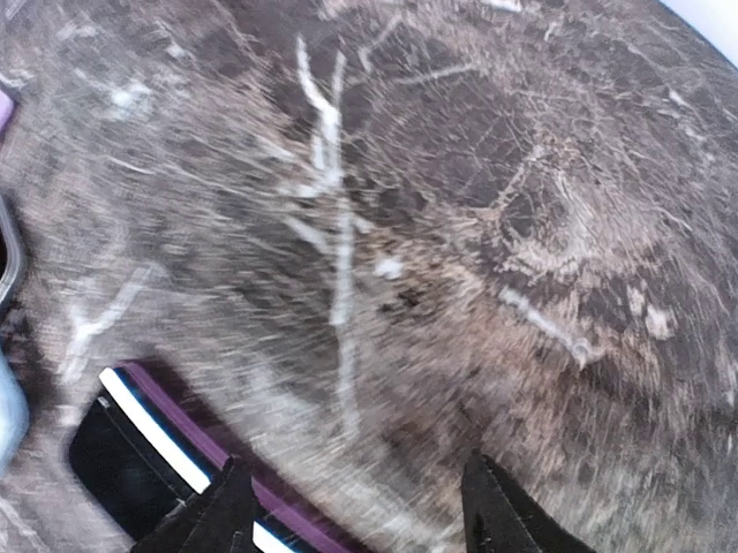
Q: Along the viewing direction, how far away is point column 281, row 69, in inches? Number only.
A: 6
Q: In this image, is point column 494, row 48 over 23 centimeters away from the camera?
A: no
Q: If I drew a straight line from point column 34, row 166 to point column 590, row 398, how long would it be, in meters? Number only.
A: 0.30
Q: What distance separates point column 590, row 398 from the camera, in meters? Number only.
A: 0.12
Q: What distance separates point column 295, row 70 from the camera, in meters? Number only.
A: 0.15
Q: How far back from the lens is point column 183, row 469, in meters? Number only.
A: 0.12
